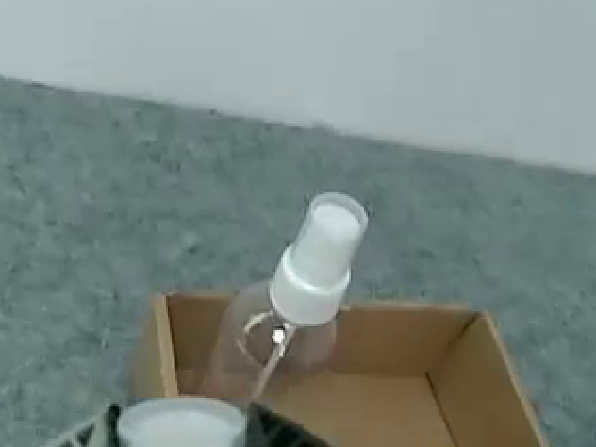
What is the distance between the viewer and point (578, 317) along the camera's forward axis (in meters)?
0.57

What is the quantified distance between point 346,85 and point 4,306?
32.1 centimetres

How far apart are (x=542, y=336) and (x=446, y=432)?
0.371 feet

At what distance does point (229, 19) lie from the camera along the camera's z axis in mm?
603

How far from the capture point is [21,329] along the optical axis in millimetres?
427

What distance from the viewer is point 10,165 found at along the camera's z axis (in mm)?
508

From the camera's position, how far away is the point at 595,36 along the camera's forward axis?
2.118 feet

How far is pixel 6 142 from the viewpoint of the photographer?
0.52 metres

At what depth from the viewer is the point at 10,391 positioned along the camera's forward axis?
400 mm

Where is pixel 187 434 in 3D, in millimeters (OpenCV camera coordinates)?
(-17, 32, 126)

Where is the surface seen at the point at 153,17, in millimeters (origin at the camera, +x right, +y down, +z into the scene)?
(-99, -140, 596)

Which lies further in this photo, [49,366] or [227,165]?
[227,165]

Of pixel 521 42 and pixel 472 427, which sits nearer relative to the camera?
pixel 472 427

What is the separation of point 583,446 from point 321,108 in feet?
1.01

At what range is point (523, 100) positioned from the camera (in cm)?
67.5

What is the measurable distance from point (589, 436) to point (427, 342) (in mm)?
118

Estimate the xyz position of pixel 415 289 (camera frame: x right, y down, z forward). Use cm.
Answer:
(7.6, 4.3, 55.4)

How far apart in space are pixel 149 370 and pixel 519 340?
0.832ft

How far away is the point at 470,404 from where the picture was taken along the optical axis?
1.518ft

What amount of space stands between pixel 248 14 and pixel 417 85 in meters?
0.14
